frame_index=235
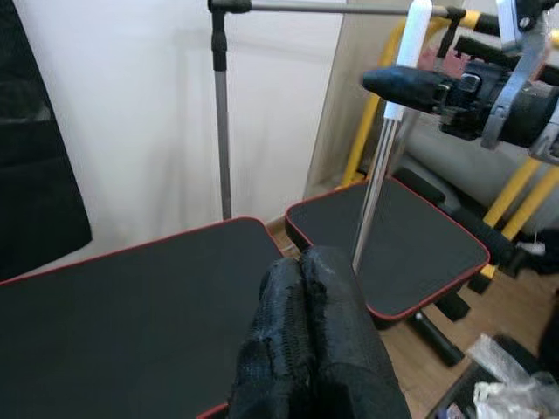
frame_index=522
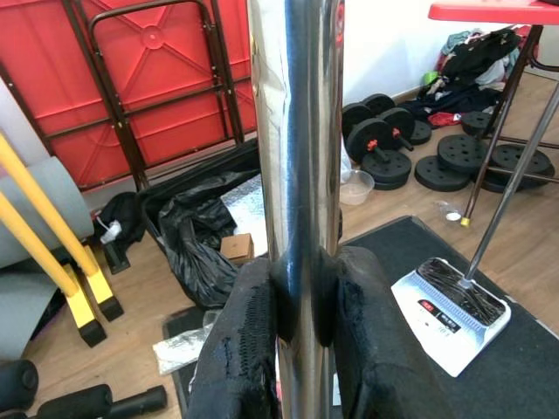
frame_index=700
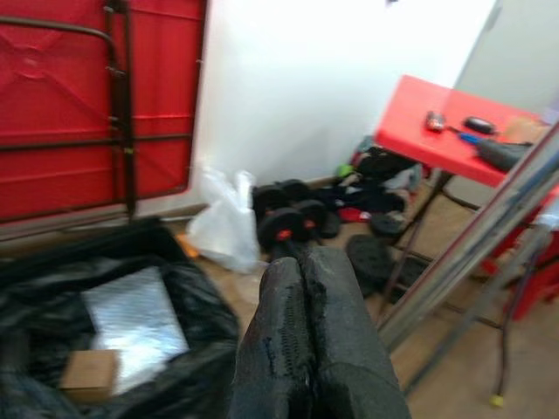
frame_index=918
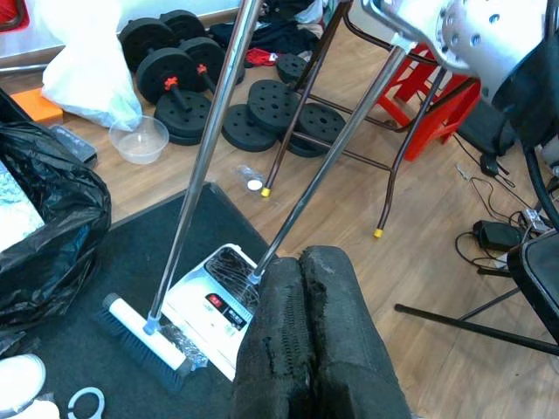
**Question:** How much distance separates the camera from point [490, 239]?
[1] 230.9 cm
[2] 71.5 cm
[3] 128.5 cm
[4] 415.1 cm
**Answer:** [3] 128.5 cm

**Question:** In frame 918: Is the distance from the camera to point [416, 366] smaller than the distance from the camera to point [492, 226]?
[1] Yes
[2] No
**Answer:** [1] Yes

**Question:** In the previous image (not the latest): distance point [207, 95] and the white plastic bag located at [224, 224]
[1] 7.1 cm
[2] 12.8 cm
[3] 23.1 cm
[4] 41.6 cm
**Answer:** [4] 41.6 cm

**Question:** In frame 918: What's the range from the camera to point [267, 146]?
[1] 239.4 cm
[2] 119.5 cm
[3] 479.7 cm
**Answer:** [2] 119.5 cm

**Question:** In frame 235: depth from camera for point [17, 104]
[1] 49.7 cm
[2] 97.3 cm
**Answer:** [1] 49.7 cm

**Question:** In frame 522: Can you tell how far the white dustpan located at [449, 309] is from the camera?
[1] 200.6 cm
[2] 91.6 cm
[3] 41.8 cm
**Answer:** [2] 91.6 cm

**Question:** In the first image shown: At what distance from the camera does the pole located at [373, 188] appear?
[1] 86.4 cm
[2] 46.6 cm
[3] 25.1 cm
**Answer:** [2] 46.6 cm

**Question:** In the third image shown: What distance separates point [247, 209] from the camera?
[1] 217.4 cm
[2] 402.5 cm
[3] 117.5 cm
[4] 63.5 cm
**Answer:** [3] 117.5 cm

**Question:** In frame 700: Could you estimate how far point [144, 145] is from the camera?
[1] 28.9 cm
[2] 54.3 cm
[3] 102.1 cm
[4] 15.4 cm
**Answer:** [3] 102.1 cm

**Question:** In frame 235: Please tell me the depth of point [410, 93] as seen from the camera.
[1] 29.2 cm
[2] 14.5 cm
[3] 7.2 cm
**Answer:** [1] 29.2 cm

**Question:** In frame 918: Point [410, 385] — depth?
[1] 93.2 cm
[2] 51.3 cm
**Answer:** [1] 93.2 cm

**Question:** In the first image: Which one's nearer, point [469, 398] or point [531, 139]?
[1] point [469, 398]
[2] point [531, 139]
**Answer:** [2] point [531, 139]

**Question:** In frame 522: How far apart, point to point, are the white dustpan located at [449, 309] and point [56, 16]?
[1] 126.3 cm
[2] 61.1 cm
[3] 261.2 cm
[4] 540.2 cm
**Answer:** [1] 126.3 cm

